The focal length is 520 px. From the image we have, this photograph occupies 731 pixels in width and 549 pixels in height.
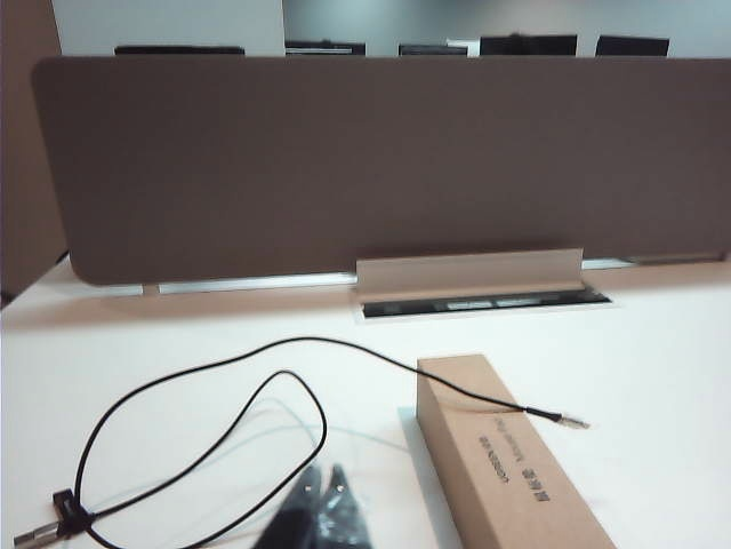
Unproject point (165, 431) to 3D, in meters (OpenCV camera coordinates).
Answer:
(-0.200, 0.149, 0.497)

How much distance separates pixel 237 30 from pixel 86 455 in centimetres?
171.5

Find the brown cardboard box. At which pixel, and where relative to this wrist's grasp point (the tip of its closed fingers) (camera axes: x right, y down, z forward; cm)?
(503, 459), offset (9.8, 9.0, 26.7)

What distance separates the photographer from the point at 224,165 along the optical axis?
0.73m

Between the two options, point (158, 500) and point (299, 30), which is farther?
point (299, 30)

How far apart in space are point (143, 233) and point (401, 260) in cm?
38.3

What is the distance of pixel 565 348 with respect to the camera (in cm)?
64.5

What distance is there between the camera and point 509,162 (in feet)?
2.61

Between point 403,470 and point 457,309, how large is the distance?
34.3 centimetres

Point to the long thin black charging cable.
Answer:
(173, 375)

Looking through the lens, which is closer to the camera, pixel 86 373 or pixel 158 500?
pixel 158 500

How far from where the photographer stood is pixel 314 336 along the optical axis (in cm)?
67.7

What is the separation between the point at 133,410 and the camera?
53.1 cm

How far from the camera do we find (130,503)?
1.355ft

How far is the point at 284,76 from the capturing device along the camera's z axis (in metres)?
0.70

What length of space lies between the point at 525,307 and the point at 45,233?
165.6cm

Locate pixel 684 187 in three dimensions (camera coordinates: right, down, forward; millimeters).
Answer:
(511, -147, 861)

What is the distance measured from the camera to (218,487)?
43.0 centimetres

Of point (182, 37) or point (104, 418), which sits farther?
point (182, 37)
